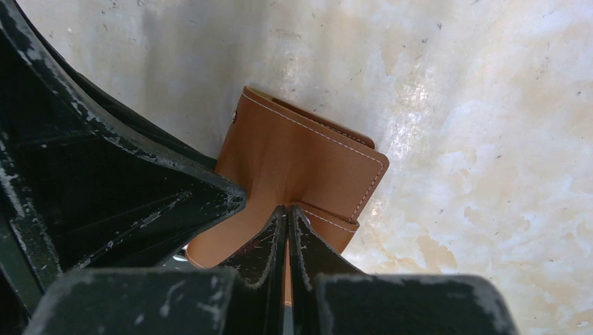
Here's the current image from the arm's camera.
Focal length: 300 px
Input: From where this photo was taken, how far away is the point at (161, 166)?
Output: 0.103 m
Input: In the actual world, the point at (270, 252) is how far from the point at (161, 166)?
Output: 0.049 m
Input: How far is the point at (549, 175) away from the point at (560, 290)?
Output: 0.075 m
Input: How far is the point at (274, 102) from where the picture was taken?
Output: 0.156 m
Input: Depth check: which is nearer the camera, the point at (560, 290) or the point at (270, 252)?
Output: the point at (270, 252)
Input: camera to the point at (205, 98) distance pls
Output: 0.159 m
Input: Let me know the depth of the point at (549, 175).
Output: 0.154 m
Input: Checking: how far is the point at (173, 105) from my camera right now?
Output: 0.162 m
